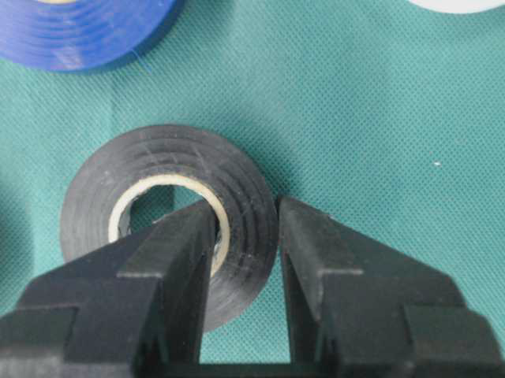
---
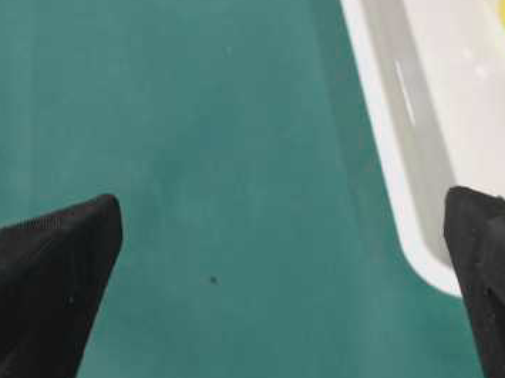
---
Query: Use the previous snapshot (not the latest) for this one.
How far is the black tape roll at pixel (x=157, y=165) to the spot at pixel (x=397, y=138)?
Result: Around 78 mm.
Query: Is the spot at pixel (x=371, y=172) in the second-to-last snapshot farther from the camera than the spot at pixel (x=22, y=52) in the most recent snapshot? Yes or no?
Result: No.
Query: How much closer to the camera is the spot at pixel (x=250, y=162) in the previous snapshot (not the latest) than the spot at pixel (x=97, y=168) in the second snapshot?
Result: 305 mm.
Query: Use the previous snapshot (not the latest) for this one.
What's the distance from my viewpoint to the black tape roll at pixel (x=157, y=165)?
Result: Around 161 mm.
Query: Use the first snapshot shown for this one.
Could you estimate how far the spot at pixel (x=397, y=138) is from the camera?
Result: Around 168 mm.
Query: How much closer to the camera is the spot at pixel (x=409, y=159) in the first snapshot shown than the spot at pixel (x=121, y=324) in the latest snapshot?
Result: 256 mm.
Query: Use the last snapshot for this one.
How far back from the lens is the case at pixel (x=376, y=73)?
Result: Around 434 mm.
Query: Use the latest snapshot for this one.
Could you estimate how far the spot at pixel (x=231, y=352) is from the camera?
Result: Around 415 mm.
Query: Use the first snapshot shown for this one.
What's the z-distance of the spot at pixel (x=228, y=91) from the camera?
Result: Around 165 mm.
